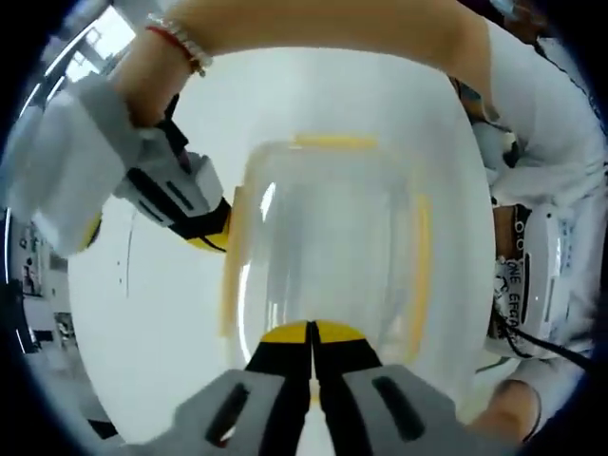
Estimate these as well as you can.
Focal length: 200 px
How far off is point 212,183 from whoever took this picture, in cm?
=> 11.3 cm
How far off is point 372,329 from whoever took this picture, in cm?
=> 18.2 cm
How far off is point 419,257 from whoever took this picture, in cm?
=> 18.9 cm
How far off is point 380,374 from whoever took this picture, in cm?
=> 5.4 cm
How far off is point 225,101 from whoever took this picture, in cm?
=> 27.0 cm
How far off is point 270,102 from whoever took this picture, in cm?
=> 25.3 cm
